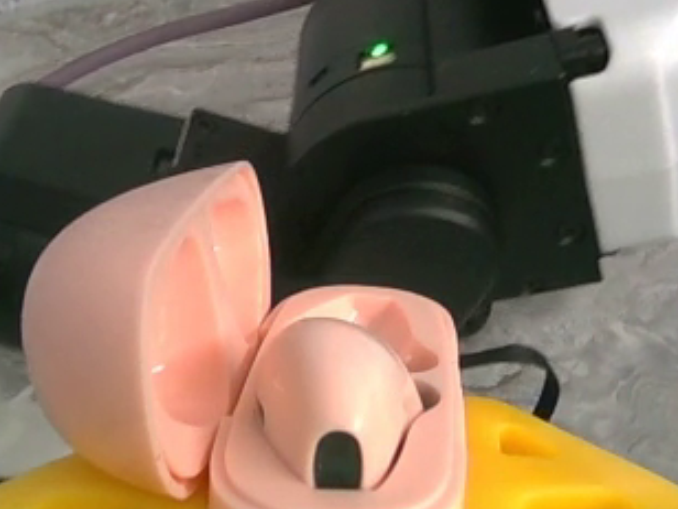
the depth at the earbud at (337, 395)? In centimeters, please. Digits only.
6.5
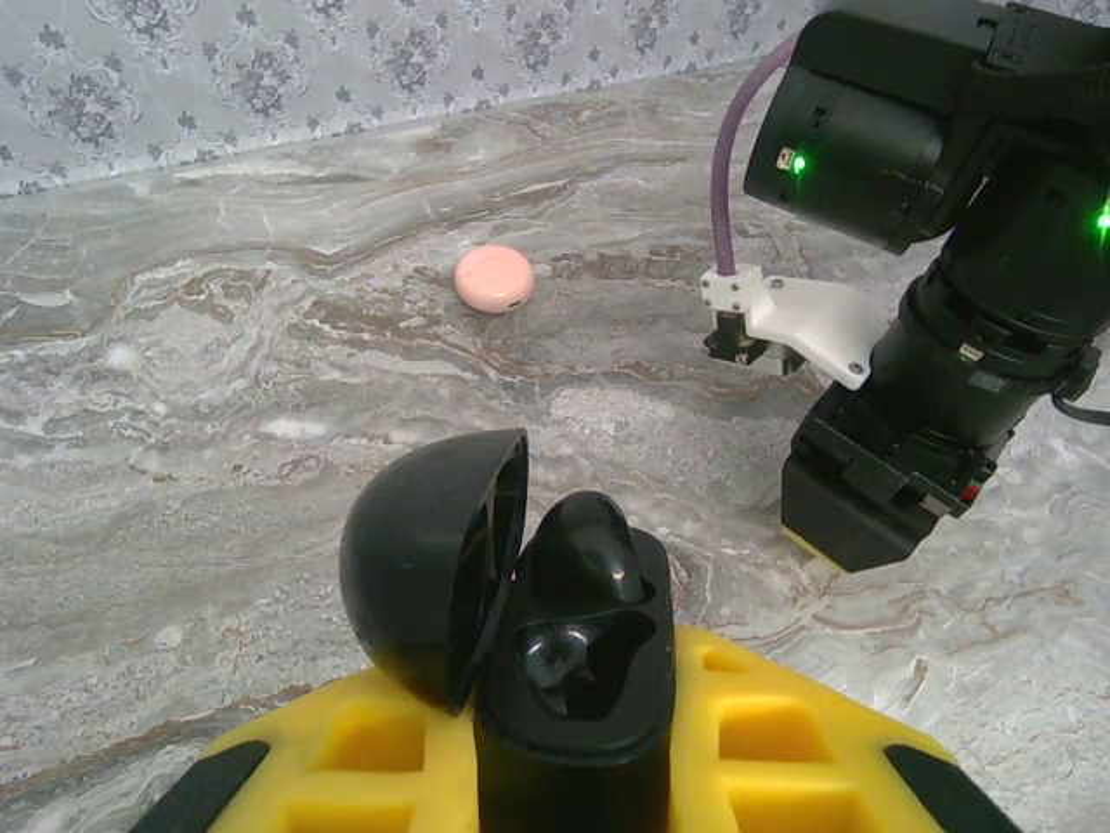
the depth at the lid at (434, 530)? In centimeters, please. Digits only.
6.9
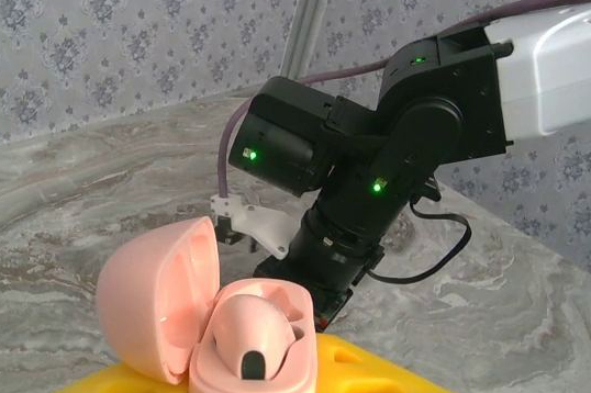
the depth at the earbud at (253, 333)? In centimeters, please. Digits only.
6.6
